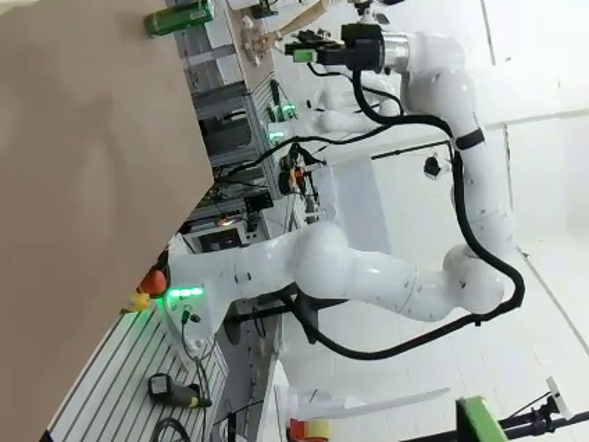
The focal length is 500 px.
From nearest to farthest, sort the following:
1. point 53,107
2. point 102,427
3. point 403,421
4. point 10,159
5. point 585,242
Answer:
1. point 10,159
2. point 53,107
3. point 102,427
4. point 403,421
5. point 585,242

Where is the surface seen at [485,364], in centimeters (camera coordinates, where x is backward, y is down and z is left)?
(-334.8, 101.6, -138.2)

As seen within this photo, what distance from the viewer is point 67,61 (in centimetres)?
65.9

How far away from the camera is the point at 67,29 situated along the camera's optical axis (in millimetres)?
670

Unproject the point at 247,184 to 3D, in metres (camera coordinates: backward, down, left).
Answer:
(-2.642, -0.196, 0.244)

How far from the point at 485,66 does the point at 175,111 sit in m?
3.65

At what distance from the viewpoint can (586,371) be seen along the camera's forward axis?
9.731 feet

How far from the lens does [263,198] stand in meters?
2.64

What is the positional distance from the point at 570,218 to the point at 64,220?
499.5 cm

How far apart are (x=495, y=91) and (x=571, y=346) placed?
227.5 cm

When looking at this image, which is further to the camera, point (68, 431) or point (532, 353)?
point (532, 353)

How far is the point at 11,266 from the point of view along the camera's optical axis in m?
0.47

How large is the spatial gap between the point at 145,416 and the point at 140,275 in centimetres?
29.1

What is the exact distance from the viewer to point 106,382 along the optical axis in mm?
821

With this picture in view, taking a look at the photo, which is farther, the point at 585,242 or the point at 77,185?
the point at 585,242

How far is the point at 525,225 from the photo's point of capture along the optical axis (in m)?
4.64

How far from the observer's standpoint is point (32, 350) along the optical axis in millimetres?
473

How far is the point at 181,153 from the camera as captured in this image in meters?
1.18

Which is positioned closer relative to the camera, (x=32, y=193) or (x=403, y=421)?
(x=32, y=193)

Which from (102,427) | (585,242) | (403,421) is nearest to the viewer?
(102,427)

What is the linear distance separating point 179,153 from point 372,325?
3174mm

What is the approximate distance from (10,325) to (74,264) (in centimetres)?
17.0

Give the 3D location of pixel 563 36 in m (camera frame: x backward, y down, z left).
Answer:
(-3.862, -1.687, -2.376)
